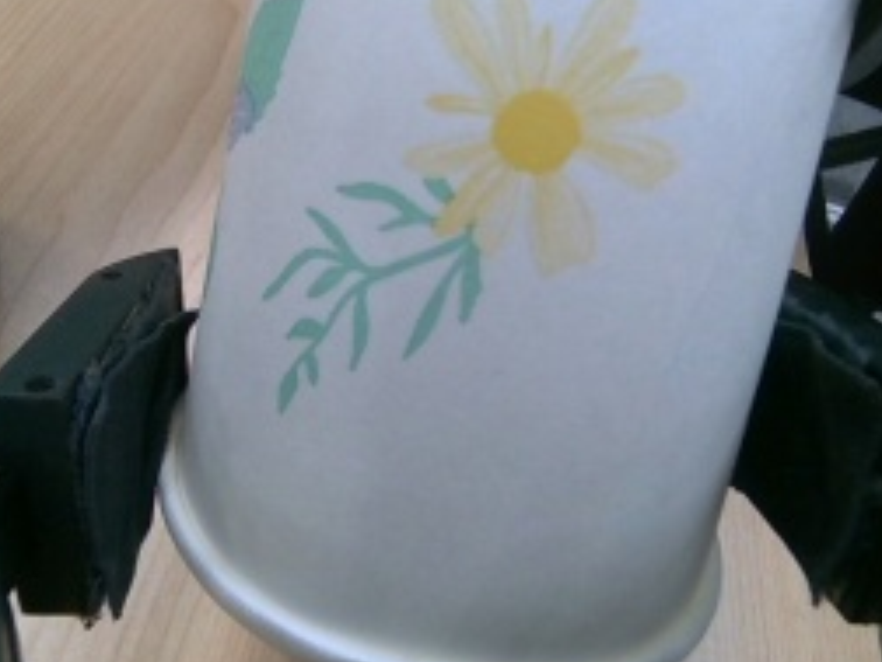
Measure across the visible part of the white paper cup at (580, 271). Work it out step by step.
True span ≈ 5.4 cm
Endpoints: (221, 205), (775, 307)
Apparent span = √((775 - 221)² + (307 - 205)²) = 563 px
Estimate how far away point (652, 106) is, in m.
0.062
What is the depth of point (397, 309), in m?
0.068
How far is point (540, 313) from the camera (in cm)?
6.6
